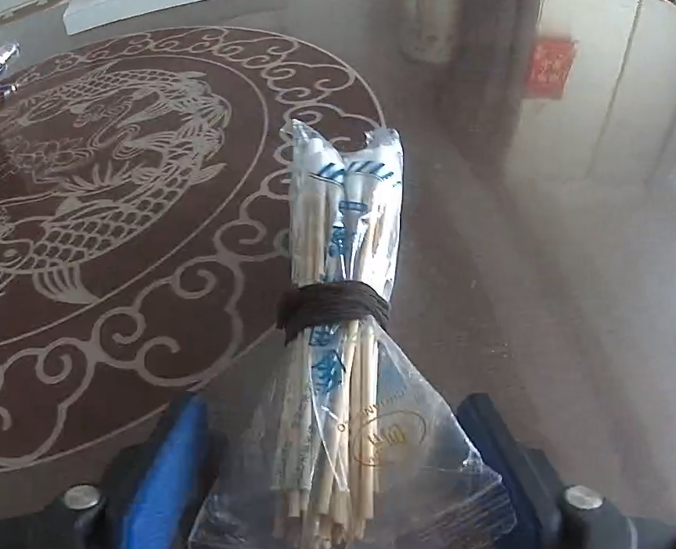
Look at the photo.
Q: I need to know which of the point at [53, 299] and the point at [244, 4] is farther from the camera. Answer in a sentence.
A: Depth comparison of the point at [53, 299] and the point at [244, 4]: the farther is the point at [244, 4].
Q: Work out which of the point at [329, 503] and the point at [511, 86] is closer to the camera. Answer in a sentence.
A: Measured from the camera, the closer of the point at [329, 503] and the point at [511, 86] is the point at [329, 503].
Q: Distance from camera to the point at [278, 208] minus distance to the point at [131, 408]: what is it, in centimeters? Answer in a sentence.
A: The depth offset of the point at [278, 208] relative to the point at [131, 408] is 5.4 centimeters.
Q: Camera-to-point at [290, 525] range, in centimeters? Answer in a sentence.
A: The scene depth at the point at [290, 525] is 9.3 centimeters.
